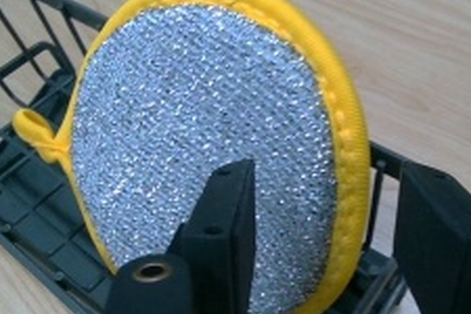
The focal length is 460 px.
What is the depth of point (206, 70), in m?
0.130
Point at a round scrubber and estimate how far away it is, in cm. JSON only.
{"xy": [214, 143], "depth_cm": 13.2}
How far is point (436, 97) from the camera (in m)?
0.290
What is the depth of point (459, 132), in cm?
27.2
